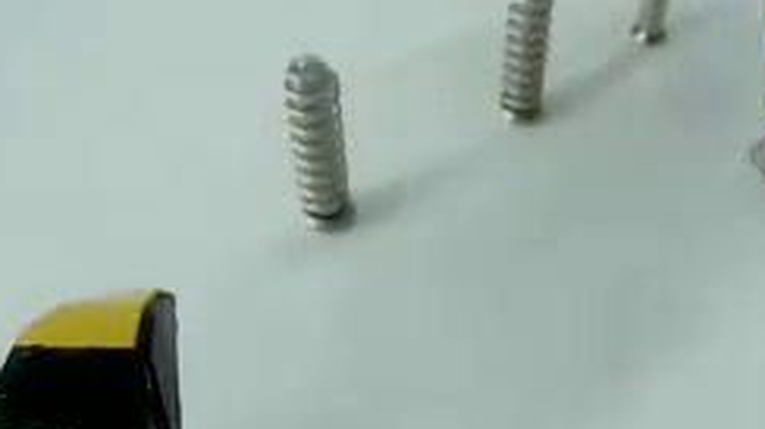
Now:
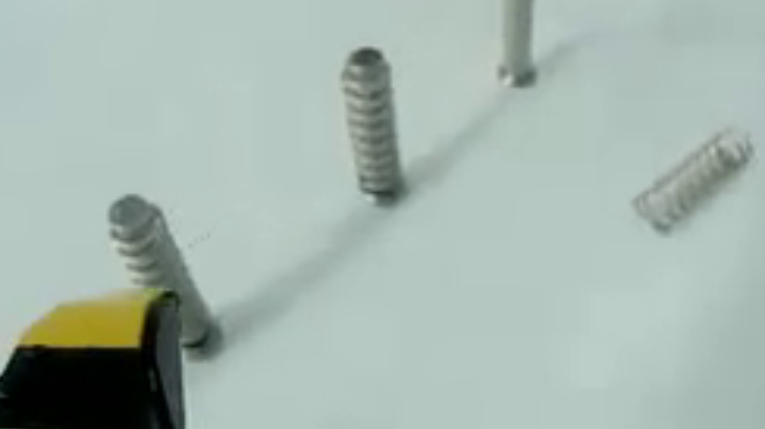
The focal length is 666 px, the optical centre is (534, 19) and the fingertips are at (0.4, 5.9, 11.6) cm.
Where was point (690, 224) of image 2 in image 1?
out of view
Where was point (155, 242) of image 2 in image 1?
[326, 99]
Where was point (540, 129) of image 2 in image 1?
[667, 84]
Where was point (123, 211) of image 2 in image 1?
[304, 64]
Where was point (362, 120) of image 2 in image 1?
[519, 36]
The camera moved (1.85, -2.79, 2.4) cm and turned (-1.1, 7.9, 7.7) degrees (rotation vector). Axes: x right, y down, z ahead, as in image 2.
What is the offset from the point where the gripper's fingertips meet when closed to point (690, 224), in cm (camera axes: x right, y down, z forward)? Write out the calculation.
Same point in image 1: out of view, so can't triangulate
Depth by eye ≈ 22.1 cm
Right of the camera ≈ 5.5 cm
Down from the camera ≈ 7.2 cm
From the fingertips = (right, down, depth) − fingertips = (5.5, 7.2, 22.1) − (0.4, 5.9, 11.6) = (5.1, 1.3, 10.5) cm
Between the fingers? no
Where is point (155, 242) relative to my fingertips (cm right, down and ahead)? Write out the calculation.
Same point in image 1: (326, 99)
Lens distortion: too large to triangulate
Depth by eye ≈ 13.9 cm
Right of the camera ≈ -9.4 cm
Down from the camera ≈ 5.6 cm
From the fingertips = (right, down, depth) − fingertips = (-9.4, 5.6, 13.9) − (0.4, 5.9, 11.6) = (-9.8, -0.3, 2.3) cm
Between the fingers? no
